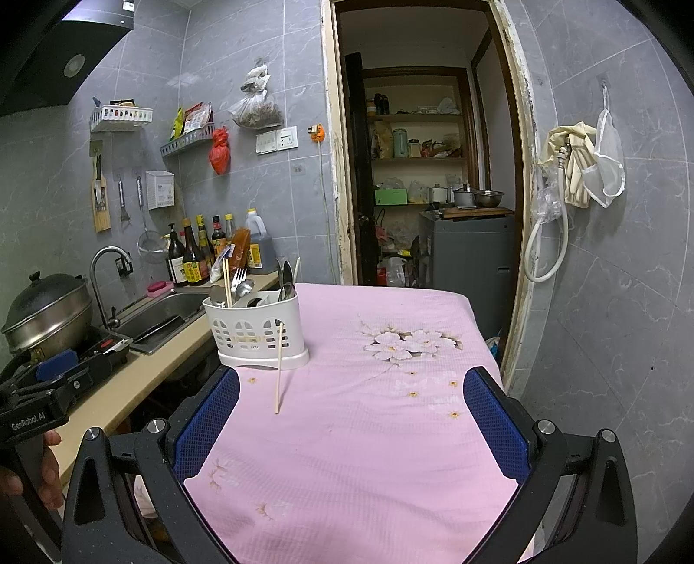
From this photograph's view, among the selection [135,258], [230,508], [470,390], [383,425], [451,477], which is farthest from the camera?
[135,258]

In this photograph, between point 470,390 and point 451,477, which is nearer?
point 470,390

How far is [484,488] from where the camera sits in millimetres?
203

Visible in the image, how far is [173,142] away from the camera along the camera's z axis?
31.86 inches

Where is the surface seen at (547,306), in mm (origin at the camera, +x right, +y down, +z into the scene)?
(798, 55, 859)

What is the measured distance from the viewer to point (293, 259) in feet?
3.376

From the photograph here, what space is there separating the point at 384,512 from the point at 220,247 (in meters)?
1.063

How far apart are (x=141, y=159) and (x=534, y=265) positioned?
63.68 inches

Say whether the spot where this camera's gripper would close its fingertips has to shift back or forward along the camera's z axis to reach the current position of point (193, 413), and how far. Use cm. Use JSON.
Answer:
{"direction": "back", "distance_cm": 5.8}

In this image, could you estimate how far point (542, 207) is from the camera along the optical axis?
63.9cm

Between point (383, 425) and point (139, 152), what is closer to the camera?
point (383, 425)

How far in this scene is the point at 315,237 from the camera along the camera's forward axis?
98.1 cm

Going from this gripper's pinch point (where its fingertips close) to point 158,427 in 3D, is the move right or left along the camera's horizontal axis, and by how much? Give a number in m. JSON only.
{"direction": "left", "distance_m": 0.062}

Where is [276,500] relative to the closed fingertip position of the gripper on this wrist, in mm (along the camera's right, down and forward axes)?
(-78, 184, 84)

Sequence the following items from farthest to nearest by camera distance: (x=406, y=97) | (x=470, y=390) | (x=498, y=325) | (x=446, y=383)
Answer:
(x=406, y=97) > (x=498, y=325) > (x=446, y=383) > (x=470, y=390)

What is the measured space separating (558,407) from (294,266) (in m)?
1.170

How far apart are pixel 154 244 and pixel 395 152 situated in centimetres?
183.2

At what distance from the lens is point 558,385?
722 mm

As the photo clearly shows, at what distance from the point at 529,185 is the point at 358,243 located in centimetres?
72.2

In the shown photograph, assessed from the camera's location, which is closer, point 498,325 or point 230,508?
point 230,508

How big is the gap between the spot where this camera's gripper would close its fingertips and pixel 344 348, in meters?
0.387

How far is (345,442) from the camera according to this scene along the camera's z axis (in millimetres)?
299

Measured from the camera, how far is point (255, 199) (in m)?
0.965

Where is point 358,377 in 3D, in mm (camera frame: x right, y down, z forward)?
(16, 138, 420)

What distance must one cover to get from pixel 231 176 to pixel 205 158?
0.594ft

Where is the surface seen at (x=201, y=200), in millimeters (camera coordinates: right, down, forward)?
(-660, -414, 1011)

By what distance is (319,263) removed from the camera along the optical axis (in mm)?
1018
